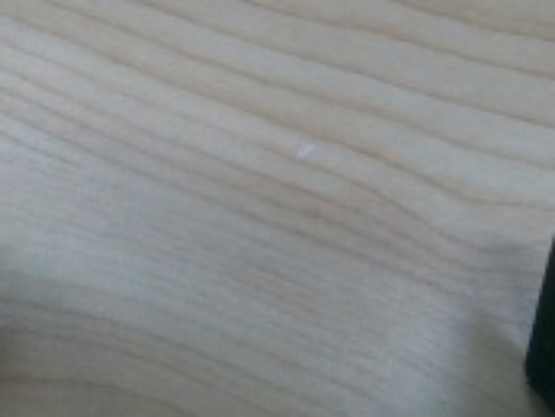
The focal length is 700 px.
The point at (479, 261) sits 115 millimeters from the camera.
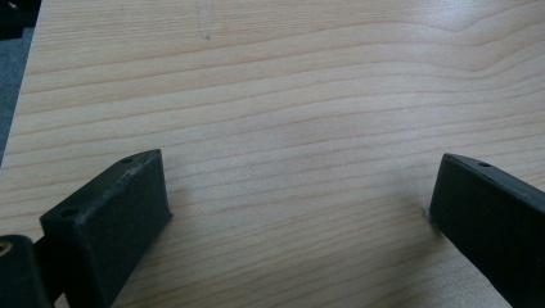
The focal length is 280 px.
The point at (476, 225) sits 73 millimeters from the camera.
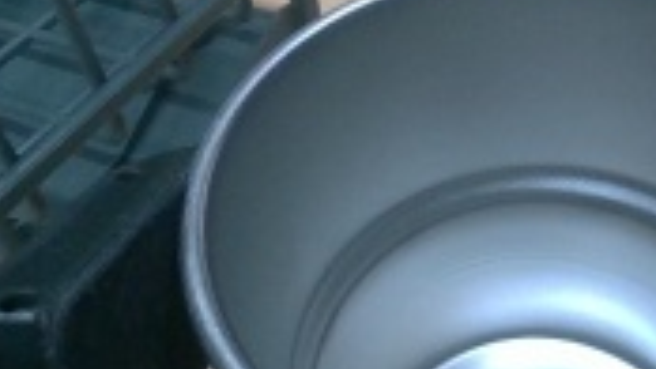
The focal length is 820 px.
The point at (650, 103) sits 107 millimeters from the camera.
